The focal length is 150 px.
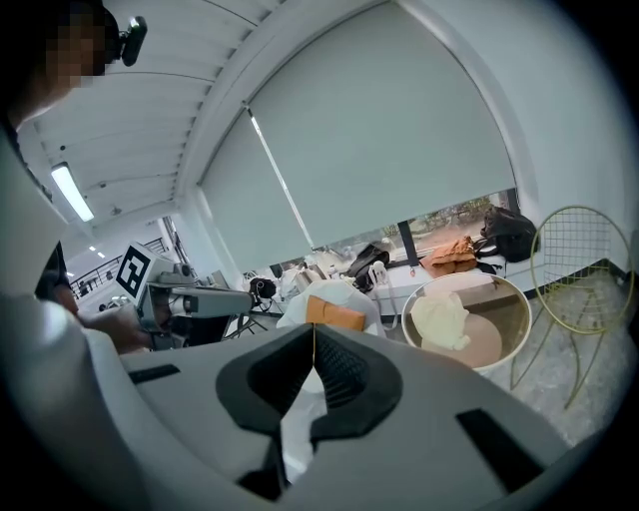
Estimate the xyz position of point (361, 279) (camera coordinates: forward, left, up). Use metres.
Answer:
(1.164, -0.367, -0.224)

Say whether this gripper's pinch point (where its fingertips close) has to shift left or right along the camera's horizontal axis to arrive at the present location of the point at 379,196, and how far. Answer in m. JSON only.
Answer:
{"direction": "right", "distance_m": 0.477}

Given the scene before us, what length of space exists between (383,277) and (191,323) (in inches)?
46.12

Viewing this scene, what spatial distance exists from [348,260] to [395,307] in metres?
0.81

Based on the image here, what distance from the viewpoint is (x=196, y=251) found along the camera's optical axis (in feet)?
9.54

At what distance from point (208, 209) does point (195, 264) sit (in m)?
1.97

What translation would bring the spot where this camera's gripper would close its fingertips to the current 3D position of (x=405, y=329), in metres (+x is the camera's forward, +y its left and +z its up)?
(0.487, -0.423, -0.307)

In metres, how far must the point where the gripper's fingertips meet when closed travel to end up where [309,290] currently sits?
1.25

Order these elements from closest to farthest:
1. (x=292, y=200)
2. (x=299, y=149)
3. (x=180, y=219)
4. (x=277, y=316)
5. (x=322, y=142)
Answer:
1. (x=322, y=142)
2. (x=299, y=149)
3. (x=292, y=200)
4. (x=277, y=316)
5. (x=180, y=219)

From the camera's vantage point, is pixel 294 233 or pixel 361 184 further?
pixel 294 233

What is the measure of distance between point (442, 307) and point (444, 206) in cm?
70.3

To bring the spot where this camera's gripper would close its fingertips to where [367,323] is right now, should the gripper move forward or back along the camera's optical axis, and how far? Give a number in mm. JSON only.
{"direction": "forward", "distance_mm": 779}

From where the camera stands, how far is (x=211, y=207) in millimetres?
2260

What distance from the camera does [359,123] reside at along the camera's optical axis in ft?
2.86

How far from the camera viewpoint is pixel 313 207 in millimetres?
1333

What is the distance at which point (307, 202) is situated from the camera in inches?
52.81

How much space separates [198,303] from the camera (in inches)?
5.57

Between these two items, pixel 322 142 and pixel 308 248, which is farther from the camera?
pixel 308 248

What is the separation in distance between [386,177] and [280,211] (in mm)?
1061

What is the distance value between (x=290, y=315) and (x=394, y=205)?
49.40 inches

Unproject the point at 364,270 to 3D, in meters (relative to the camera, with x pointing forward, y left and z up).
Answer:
(1.180, -0.396, -0.154)

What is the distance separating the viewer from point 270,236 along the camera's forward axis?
5.772 ft

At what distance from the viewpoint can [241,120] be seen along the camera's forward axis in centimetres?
131.1

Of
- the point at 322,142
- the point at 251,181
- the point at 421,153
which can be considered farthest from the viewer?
the point at 251,181

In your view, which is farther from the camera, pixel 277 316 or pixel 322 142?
pixel 277 316

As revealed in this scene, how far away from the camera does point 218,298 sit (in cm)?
15.4

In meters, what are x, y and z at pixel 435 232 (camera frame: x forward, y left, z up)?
(1.217, -1.143, 0.189)
